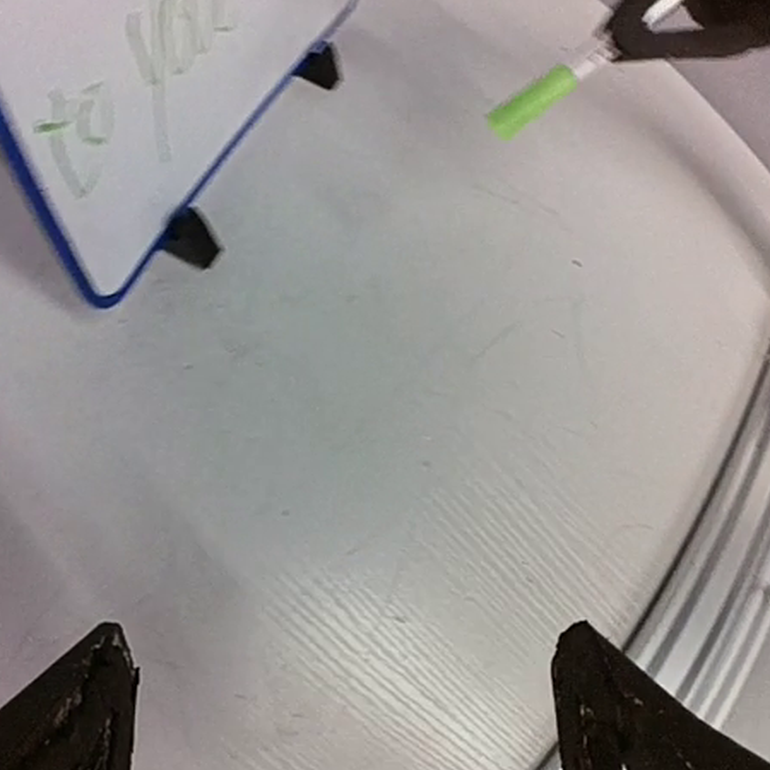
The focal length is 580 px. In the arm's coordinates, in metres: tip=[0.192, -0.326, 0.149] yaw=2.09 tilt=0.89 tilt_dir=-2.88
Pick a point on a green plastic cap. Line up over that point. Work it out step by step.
Green plastic cap: pixel (544, 91)
Going straight down, the gripper lands at: (245, 619)
Offset right in the picture ≈ 0.088 m
Offset up in the picture ≈ 0.192 m
Picture right, in the arm's axes = (cos(yaw), sin(yaw)) = (cos(2.09), sin(2.09)) = (-0.496, 0.868)
Picture up, in the arm's axes = (-sin(yaw), cos(yaw)) = (-0.868, -0.496)
Move = offset right × picture right + offset up × picture up = 0.088 × (-0.496, 0.868) + 0.192 × (-0.868, -0.496) = (-0.210, -0.019) m
Target = tip + move = (0.192, -0.326) + (-0.210, -0.019) = (-0.018, -0.345) m
Distance to move = √((-0.210)² + (-0.019)²) = 0.211 m
Lined up before moving (within 0.02 m)? 0.211 ≥ 0.02, so no
